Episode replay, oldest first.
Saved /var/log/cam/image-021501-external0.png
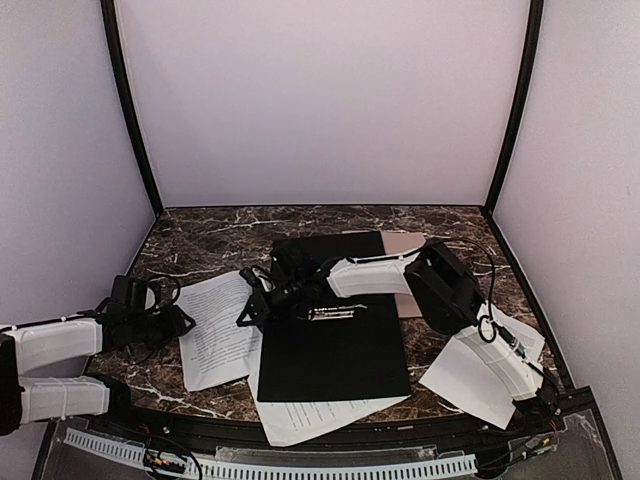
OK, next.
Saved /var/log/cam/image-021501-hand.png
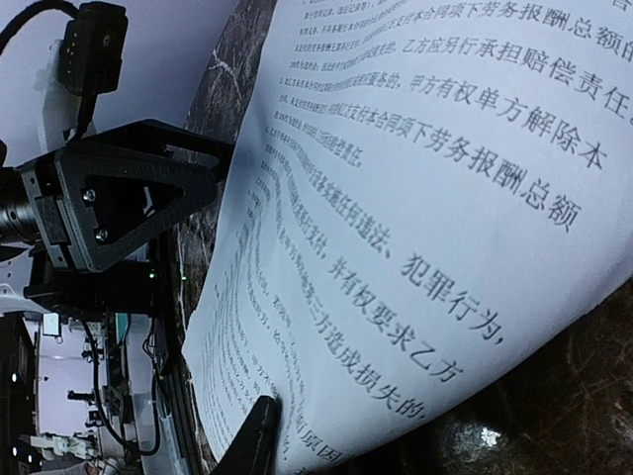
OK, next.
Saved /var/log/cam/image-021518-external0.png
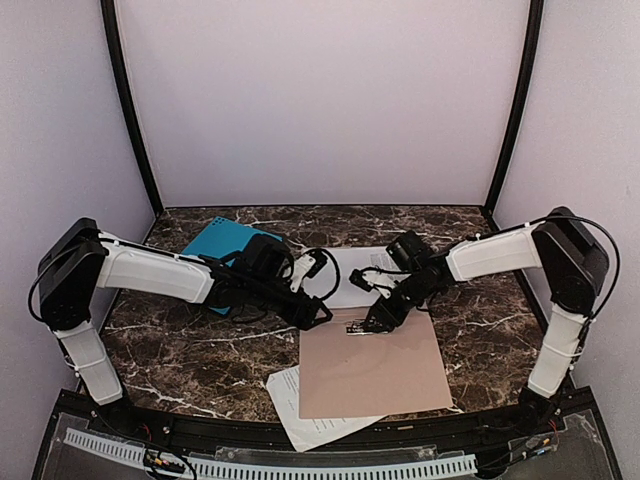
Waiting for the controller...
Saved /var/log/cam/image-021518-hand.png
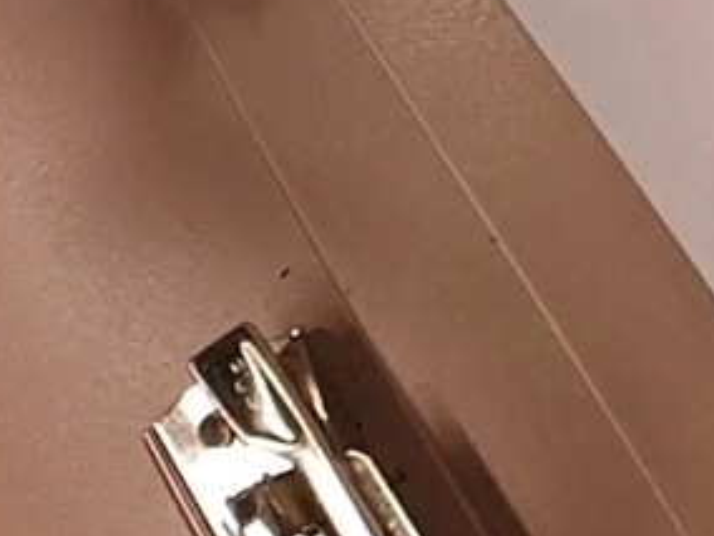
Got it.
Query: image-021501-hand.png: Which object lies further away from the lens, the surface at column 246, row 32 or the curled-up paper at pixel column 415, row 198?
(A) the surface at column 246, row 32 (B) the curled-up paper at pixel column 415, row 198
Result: (A)
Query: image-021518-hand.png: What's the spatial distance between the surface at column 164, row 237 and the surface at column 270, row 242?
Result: 0.017 m
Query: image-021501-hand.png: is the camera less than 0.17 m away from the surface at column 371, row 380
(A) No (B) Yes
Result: (B)
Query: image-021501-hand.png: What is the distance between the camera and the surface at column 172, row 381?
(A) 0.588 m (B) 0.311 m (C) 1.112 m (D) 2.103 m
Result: (B)
